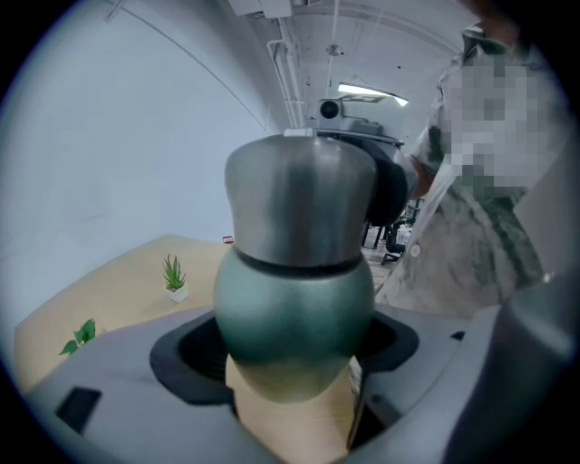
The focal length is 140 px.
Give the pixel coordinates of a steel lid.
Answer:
(304, 209)

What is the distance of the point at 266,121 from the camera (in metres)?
2.314

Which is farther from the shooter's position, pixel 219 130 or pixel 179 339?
pixel 219 130

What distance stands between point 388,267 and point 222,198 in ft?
9.100

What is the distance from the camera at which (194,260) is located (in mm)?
524

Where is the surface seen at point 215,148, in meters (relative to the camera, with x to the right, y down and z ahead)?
(-0.755, -0.850, 1.149)

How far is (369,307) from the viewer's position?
9.0 cm

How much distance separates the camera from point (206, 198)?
1154 millimetres

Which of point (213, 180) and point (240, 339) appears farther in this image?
point (213, 180)

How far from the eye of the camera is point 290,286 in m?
0.081

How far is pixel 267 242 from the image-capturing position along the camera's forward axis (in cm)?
7.9

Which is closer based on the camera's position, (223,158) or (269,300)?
(269,300)

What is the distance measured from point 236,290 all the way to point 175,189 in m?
1.139

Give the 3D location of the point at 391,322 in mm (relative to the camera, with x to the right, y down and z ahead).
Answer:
(76, 68, 78)

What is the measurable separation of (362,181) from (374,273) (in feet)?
7.656

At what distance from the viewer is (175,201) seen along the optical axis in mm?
822

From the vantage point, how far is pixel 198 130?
0.878m

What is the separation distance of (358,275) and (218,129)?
5.620ft
